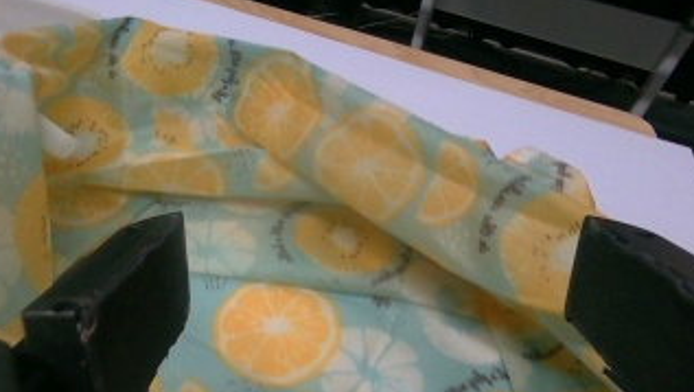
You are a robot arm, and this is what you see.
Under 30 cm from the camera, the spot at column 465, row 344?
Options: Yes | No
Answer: Yes
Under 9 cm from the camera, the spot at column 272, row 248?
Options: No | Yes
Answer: No
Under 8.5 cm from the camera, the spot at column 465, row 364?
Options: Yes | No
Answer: No
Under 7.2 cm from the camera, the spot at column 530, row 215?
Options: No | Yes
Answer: No
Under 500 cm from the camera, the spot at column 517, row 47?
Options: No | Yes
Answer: Yes
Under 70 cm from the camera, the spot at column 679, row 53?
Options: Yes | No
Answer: No
